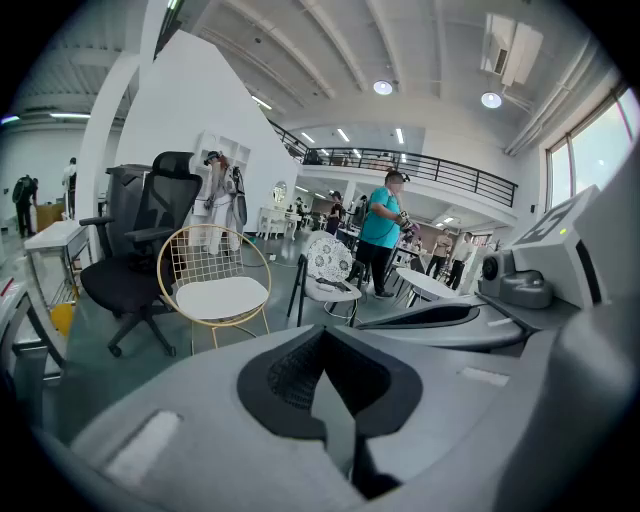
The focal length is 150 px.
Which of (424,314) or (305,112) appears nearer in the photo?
(424,314)

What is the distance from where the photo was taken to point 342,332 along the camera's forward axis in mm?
95

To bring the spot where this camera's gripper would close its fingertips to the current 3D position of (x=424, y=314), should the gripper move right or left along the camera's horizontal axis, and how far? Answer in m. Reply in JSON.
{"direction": "right", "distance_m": 0.063}

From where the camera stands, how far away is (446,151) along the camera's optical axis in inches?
121.59

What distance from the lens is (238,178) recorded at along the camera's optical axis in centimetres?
184.0

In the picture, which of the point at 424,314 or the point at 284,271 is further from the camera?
the point at 284,271

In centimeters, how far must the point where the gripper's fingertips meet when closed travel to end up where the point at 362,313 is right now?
171.2

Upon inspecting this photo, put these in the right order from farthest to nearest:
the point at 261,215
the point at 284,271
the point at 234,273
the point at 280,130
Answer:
1. the point at 280,130
2. the point at 261,215
3. the point at 284,271
4. the point at 234,273

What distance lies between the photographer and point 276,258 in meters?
2.490

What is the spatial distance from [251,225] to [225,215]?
138.0cm

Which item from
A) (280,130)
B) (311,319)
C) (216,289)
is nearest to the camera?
(216,289)

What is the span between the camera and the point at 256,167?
279.5 centimetres

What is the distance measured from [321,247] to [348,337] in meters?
1.165

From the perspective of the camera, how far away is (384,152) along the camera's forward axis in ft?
13.476

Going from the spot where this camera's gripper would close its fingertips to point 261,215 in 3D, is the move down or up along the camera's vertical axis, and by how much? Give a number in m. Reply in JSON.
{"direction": "up", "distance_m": 0.937}

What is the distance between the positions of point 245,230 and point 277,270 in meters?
1.656

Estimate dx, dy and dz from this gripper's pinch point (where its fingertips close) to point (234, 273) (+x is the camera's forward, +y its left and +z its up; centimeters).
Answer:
(157.6, 107.5, -19.4)

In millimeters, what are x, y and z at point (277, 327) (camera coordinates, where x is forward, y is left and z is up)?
(1112, 357, -594)

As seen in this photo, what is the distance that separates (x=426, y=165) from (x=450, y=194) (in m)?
1.093

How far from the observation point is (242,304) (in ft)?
1.937

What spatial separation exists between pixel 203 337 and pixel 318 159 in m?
5.867

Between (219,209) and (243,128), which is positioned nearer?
(219,209)

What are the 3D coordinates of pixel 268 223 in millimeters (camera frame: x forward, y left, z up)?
(3288, 1217, 675)

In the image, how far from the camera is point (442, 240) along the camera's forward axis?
3.233 m

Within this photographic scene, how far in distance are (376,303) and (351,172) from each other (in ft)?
13.406

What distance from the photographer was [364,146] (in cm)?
448.6

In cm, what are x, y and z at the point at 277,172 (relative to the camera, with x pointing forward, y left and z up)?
(331.8, 107.6, 194.7)
